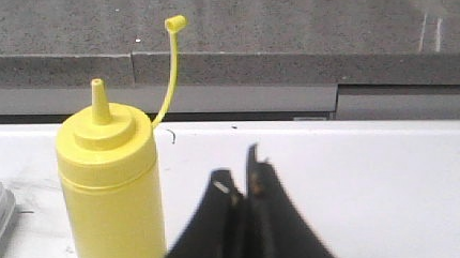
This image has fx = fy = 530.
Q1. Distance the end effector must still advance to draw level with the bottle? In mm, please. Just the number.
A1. 182

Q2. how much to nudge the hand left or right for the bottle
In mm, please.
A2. 82 to the left

